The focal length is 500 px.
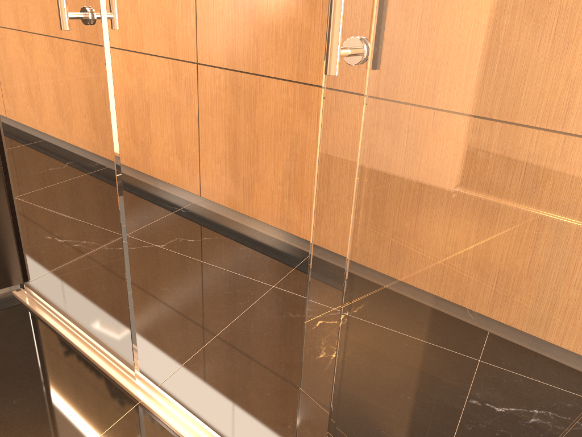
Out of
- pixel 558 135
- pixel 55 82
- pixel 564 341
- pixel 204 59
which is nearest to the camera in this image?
pixel 558 135

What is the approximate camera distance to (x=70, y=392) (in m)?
1.80

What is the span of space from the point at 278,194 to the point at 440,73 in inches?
81.3

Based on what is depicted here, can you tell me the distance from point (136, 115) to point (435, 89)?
3.02 metres

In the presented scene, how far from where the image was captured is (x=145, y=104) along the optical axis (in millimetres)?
3362

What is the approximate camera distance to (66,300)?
6.73ft

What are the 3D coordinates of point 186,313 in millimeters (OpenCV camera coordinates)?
(-471, 428, 2264)

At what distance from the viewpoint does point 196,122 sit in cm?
308

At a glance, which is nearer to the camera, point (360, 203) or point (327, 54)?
point (327, 54)

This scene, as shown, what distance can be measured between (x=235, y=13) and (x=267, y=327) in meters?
1.61

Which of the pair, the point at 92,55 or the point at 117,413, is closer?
the point at 92,55

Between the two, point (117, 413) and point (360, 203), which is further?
point (117, 413)

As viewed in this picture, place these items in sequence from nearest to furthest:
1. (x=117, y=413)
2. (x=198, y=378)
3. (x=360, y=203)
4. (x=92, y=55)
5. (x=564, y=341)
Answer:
(x=564, y=341) → (x=360, y=203) → (x=92, y=55) → (x=117, y=413) → (x=198, y=378)

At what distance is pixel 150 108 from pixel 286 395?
223 centimetres

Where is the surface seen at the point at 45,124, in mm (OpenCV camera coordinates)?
(-841, -320, 1723)

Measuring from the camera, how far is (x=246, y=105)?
2767mm

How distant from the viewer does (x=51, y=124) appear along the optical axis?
1.69 metres

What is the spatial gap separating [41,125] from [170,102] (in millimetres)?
1501

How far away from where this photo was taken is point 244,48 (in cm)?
266

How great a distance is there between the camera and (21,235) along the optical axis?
2164 mm

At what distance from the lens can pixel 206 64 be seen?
114 inches

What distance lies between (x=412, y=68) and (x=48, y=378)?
1.73m

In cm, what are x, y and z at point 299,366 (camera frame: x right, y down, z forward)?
(3, 58, 198)
